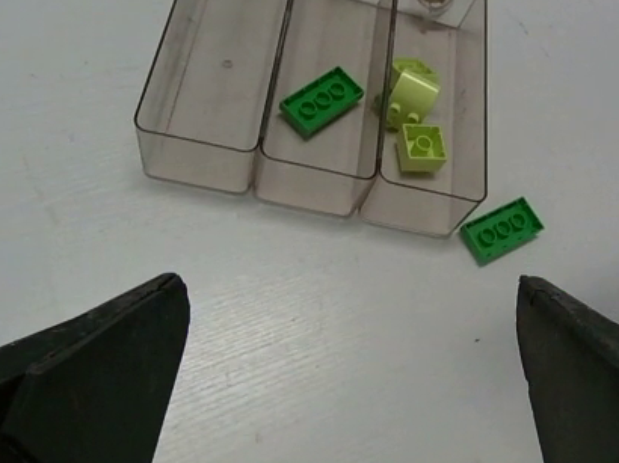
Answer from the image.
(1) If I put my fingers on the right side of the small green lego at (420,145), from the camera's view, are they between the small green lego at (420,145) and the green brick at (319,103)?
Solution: no
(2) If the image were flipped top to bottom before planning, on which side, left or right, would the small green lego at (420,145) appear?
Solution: right
